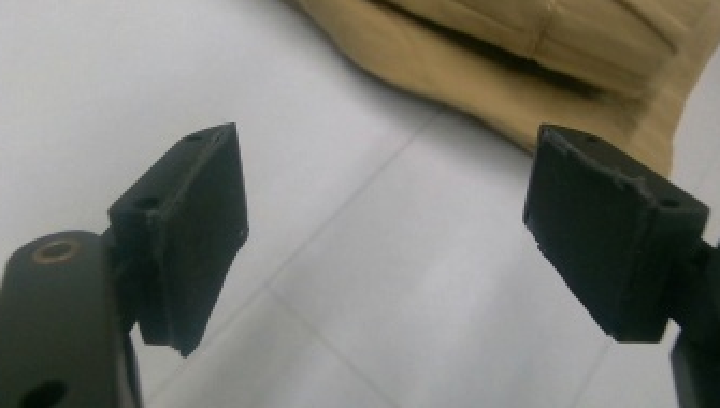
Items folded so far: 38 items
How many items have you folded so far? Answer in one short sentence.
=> I have folded 38 items so far.
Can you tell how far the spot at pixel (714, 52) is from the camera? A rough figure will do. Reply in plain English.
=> About 208 millimeters.
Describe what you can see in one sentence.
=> Two black gripper fingers are spread apart above a white surface with thin lines across it, and a piece of tan fabric lies at the top right.
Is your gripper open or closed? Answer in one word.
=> Open
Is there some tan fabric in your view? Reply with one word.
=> Yes
